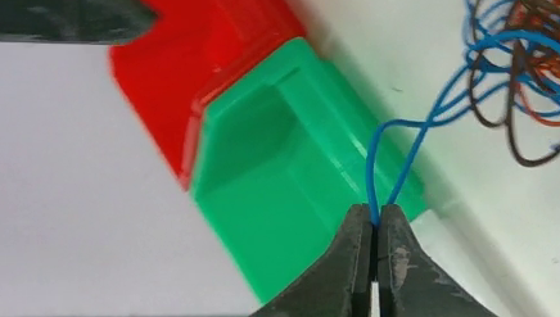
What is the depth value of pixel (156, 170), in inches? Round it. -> Approximately 27 in.
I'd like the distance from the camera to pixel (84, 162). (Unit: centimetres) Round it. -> 68 cm or so.
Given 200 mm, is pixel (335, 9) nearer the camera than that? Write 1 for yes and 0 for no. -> 0
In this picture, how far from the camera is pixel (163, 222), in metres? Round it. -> Approximately 0.68 m.
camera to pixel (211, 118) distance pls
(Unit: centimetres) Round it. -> About 33 cm.
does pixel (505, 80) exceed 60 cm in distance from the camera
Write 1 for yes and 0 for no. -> 0
